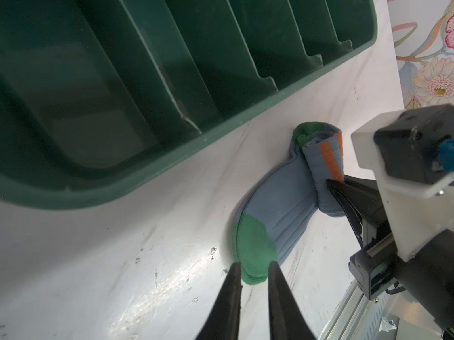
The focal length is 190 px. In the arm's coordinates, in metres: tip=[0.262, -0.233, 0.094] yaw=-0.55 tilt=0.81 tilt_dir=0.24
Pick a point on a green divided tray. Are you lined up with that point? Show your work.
Green divided tray: pixel (192, 141)
Where the gripper would land if lowered straight down: (193, 236)
Gap right in the picture ≈ -0.032 m
Gap up in the picture ≈ 0.059 m
Picture right, in the arm's axes = (cos(yaw), sin(yaw)) = (cos(-0.55), sin(-0.55)) = (0.853, -0.523)
Picture up, in the arm's axes = (-sin(yaw), cos(yaw)) = (0.523, 0.853)
Move = gap right × picture right + gap up × picture up = -0.032 × (0.853, -0.523) + 0.059 × (0.523, 0.853) = (0.004, 0.067) m
Goal = tip + move = (0.262, -0.233) + (0.004, 0.067) = (0.266, -0.166) m
Length of the move = √(0.004² + 0.067²) = 0.067 m
Lined up (within 0.02 m)? 0.067 ≥ 0.02, so no
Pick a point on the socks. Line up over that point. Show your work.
Socks: pixel (283, 205)
Where the gripper would land if lowered straight down: (193, 236)
Gap right in the picture ≈ 0.101 m
Gap up in the picture ≈ 0.017 m
Picture right, in the arm's axes = (cos(yaw), sin(yaw)) = (cos(-0.55), sin(-0.55)) = (0.853, -0.523)
Picture up, in the arm's axes = (-sin(yaw), cos(yaw)) = (0.523, 0.853)
Move = gap right × picture right + gap up × picture up = 0.101 × (0.853, -0.523) + 0.017 × (0.523, 0.853) = (0.095, -0.038) m
Goal = tip + move = (0.262, -0.233) + (0.095, -0.038) = (0.357, -0.271) m
Length of the move = √(0.095² + (-0.038)²) = 0.102 m
Lined up already (within 0.02 m)? 0.102 ≥ 0.02, so no
